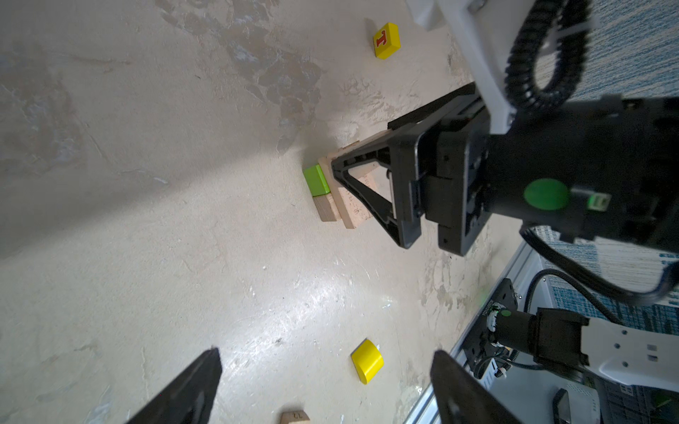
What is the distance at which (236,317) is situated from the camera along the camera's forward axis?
216 millimetres

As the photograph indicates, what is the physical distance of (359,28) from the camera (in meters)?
0.325

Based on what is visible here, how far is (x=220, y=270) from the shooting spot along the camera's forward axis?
21.2 cm

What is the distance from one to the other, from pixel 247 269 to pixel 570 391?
2.991 feet

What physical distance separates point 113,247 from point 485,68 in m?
0.252

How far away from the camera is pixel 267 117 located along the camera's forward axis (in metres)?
0.246

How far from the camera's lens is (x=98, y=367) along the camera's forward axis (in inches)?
6.55

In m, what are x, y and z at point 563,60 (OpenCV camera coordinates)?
(0.102, -0.057, 0.101)

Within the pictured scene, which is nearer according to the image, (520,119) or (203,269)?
(520,119)

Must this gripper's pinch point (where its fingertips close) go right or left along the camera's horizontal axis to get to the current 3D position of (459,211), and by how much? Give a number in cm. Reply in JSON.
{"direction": "right", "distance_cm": 6.6}

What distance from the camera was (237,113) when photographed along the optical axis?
230 millimetres

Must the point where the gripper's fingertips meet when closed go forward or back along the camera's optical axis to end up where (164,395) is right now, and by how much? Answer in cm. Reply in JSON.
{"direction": "back", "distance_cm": 2.7}

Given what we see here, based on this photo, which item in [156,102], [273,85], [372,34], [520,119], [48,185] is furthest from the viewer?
[372,34]

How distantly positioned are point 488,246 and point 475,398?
50.1 cm

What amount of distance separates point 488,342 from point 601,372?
14.2 cm

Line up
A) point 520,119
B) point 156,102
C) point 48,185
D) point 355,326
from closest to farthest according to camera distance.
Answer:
point 520,119, point 48,185, point 156,102, point 355,326

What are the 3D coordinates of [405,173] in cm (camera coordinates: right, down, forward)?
(3.9, -1.4, 11.7)

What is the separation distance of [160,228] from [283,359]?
0.162 metres

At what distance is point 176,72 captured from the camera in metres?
0.205

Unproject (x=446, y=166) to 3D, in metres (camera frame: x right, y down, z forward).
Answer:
(0.056, -0.017, 0.110)

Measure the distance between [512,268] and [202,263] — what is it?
618mm

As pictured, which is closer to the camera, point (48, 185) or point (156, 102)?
point (48, 185)

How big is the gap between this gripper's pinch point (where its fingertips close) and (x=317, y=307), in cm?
17.6

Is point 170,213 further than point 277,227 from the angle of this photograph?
No

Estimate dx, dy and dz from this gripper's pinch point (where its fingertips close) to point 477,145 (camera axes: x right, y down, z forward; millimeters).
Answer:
(69, -76, 14)

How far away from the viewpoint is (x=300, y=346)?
0.812ft

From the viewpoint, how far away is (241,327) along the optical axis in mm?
218
